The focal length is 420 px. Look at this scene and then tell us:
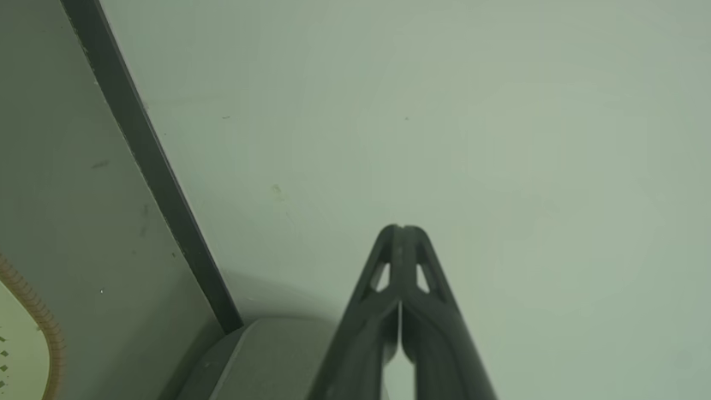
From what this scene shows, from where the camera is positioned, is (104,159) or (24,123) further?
(104,159)

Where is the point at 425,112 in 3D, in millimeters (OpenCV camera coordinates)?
(95, -114, 532)

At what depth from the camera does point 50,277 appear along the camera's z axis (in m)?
0.508

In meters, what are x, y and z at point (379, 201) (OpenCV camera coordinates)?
(0.041, 0.004, 0.613)

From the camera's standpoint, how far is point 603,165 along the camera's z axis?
510mm

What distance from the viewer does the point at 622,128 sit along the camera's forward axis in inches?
19.07

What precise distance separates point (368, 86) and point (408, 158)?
0.366 ft

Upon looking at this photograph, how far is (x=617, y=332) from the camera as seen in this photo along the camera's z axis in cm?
59.5

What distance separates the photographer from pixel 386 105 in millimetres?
538

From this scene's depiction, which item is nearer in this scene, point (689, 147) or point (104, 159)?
point (689, 147)

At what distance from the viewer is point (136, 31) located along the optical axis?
54.9cm

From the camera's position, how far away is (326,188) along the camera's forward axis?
2.026 feet

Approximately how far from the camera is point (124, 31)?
1.807 ft

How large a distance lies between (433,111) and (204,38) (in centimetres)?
30.4

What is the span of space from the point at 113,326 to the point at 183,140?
28.2 cm

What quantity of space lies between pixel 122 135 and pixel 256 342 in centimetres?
41.2

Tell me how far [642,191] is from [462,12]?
34.1cm

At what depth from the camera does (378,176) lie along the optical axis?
59.2 centimetres

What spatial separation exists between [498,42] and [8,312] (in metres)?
0.540

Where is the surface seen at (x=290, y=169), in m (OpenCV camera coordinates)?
(-0.091, -0.044, 0.613)
